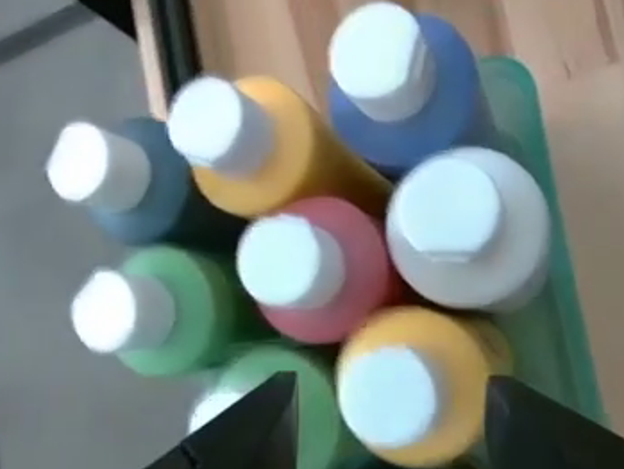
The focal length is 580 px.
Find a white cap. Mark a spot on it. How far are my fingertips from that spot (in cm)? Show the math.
Where the fingertips would meet: pixel (395, 412), depth: about 11.0 cm
White cap: pixel (383, 72), depth: about 15.6 cm
Ahead = object depth - fingertip depth = 15.6 - 11.0 = 4.6 cm
Right of the fingertips: about 0.1 cm
Down from the fingertips: about -8.4 cm
Straight-line distance = sqrt(ahead^2 + right^2 + down^2) = sqrt(4.6^2 + 0.1^2 + (-8.4)^2) = 9.6 cm
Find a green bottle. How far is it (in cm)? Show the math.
Location: (165, 312)
Edges: (137, 253), (190, 369)
Span in the image = sqrt((190 - 137)^2 + (369 - 253)^2) = 128 px
Actual span: about 4.7 cm
Distance = focal length * actual span / span in the image = 580 * 4.7 / 128 = 21.3 cm
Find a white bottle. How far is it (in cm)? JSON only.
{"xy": [467, 217], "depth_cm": 14.9}
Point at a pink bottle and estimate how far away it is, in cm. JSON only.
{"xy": [320, 278], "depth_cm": 16.8}
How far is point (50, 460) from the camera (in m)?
1.482
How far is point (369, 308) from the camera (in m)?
0.187
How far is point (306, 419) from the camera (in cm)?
18.8
